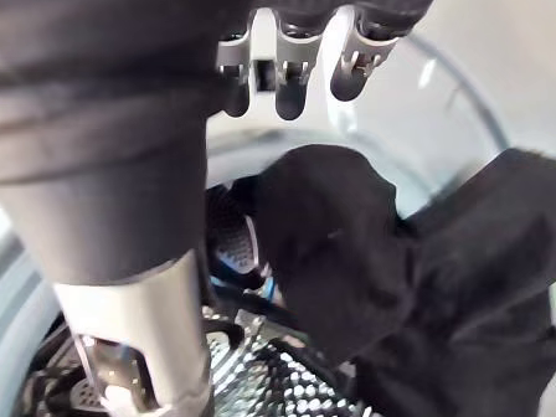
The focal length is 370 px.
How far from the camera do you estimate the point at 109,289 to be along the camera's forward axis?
0.060 m

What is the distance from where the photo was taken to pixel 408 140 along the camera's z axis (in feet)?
0.907

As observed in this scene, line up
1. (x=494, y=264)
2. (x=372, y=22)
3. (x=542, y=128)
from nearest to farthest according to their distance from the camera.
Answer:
(x=372, y=22) < (x=494, y=264) < (x=542, y=128)

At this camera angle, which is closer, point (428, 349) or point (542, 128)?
point (428, 349)

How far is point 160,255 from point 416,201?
24.9 cm

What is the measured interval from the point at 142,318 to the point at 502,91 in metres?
0.357

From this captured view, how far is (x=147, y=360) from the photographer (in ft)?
0.220

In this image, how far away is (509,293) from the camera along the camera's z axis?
0.264 metres

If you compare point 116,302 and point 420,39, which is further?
point 420,39

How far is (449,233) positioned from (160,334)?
0.223m

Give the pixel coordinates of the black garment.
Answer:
(426, 299)

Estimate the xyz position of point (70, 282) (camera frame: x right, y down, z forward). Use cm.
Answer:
(-3.4, 1.2, 5.8)

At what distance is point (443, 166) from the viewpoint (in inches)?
11.66

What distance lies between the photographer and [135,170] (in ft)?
0.176

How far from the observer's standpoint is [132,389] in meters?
0.068

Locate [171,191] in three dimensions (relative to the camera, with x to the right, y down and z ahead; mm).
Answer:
(-17, -3, 59)

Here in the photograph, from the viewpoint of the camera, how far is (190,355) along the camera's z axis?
7.3cm

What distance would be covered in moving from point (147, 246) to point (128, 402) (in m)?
0.033
